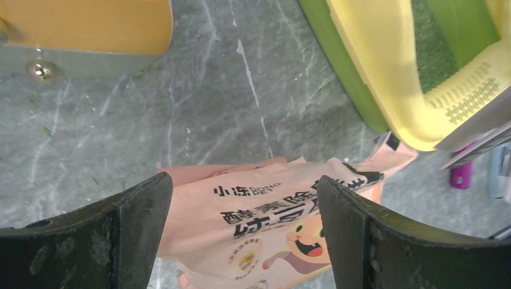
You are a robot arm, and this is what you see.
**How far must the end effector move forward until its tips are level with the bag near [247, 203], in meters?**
0.019 meters

